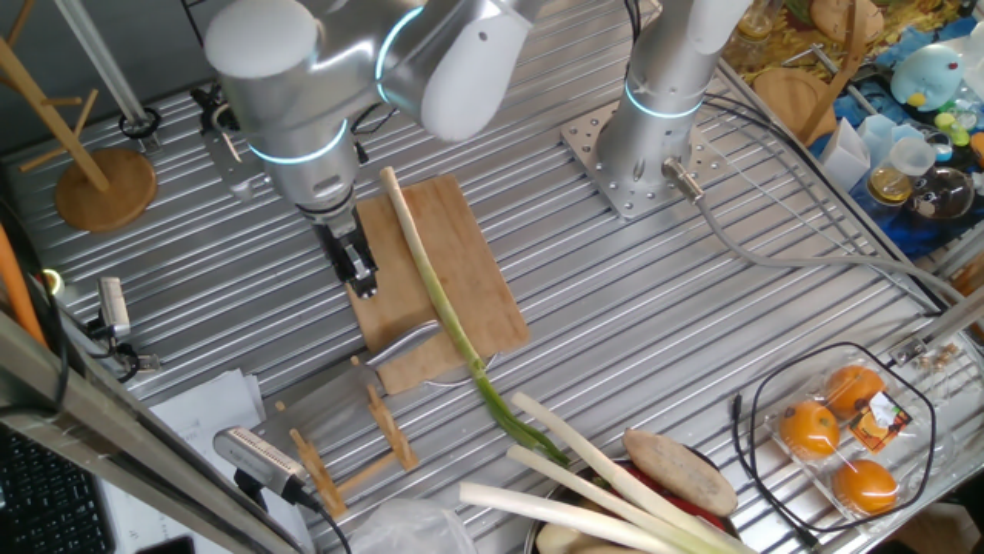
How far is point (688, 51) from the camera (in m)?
0.973
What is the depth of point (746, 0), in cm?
92.6
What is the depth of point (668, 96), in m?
1.052
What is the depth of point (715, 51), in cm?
99.1
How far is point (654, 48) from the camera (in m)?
1.003
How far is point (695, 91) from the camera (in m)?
1.051
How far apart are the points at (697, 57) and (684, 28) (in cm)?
5.8
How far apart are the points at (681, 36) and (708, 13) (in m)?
0.063
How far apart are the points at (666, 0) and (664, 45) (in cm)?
6.8
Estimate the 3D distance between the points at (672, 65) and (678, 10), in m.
0.093
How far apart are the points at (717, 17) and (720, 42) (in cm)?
7.3
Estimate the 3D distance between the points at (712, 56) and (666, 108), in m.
0.106
